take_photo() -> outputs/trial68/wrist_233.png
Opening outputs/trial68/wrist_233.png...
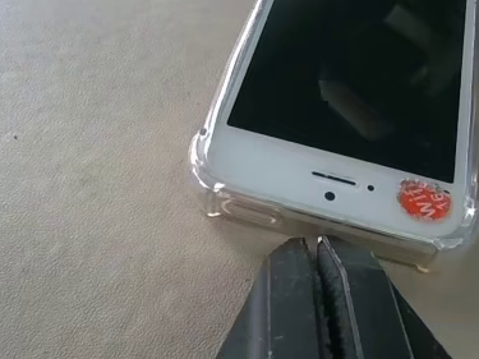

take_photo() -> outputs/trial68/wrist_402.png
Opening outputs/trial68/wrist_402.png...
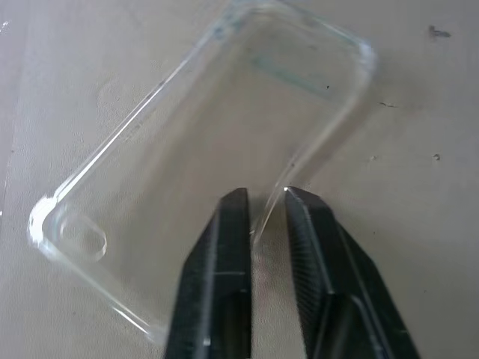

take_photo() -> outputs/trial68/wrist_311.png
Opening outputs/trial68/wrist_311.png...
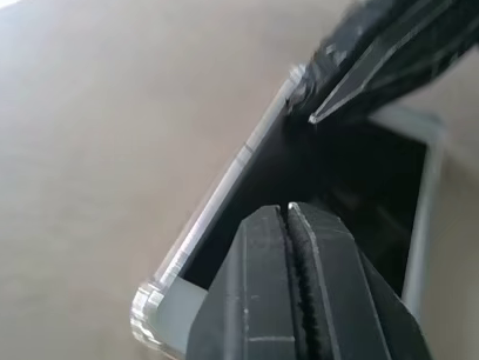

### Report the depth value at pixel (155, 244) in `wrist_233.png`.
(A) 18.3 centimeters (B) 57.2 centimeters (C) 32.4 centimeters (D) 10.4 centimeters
D

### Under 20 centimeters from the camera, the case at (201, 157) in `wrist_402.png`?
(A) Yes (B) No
A

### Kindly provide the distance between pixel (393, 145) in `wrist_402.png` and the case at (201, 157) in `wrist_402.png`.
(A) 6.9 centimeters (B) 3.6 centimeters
A

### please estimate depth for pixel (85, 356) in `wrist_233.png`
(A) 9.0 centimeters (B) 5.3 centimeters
A

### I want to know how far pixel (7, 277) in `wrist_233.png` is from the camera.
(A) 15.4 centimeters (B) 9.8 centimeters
B

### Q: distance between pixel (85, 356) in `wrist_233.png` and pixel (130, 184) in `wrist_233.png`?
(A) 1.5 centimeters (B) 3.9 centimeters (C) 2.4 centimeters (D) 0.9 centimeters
B

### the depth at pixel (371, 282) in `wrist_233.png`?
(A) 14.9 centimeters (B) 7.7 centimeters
B

